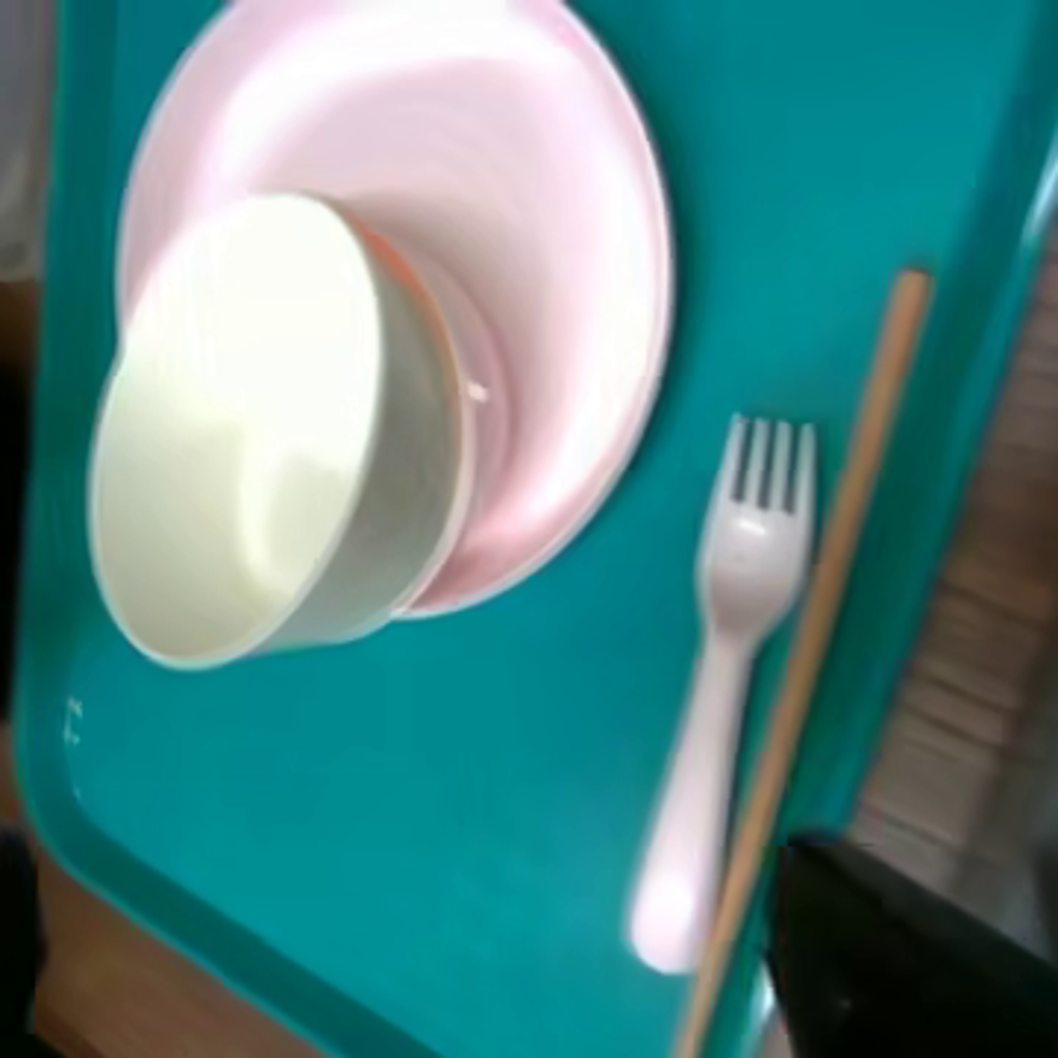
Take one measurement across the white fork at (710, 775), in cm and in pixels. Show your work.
Real size: about 15.3 cm
Edges: (673, 970), (779, 425)
Size in the image = sqrt((779 - 673)^2 + (970 - 425)^2) = 555 px
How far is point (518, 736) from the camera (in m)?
0.288
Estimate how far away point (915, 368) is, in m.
0.214
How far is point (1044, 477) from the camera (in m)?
0.210
